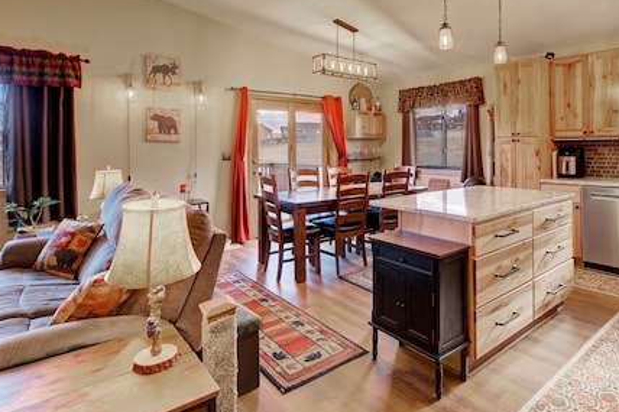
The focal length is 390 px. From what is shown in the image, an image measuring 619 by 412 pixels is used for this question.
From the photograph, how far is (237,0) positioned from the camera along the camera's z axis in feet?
14.8

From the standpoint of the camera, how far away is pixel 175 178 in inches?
208

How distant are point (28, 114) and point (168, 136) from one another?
1315 millimetres

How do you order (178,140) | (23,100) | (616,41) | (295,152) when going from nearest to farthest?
(616,41) < (23,100) < (178,140) < (295,152)

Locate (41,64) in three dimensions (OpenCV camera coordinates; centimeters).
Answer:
(-264, -145, 432)

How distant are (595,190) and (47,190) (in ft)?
18.3

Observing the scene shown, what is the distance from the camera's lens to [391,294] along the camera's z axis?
2.34 meters

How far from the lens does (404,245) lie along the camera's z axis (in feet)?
7.23

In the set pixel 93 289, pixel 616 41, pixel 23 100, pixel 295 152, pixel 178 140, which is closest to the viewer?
pixel 93 289

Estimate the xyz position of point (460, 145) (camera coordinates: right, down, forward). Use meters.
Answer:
(2.33, -0.94, 5.69)

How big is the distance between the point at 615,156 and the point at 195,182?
16.7 ft

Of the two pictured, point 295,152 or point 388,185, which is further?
point 295,152

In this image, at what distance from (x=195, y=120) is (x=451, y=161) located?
12.2ft

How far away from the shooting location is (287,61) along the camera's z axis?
5882 mm

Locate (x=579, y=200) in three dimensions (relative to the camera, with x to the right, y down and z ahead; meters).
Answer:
(2.81, -0.06, 3.72)

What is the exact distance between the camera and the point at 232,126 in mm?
5588

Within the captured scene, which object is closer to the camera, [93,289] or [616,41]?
[93,289]

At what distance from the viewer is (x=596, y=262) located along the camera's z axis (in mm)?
3652

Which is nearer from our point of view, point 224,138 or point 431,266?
point 431,266

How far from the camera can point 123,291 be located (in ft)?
5.98

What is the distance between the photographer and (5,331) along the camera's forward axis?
209 centimetres

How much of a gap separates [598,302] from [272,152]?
176 inches

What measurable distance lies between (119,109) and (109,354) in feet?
13.0
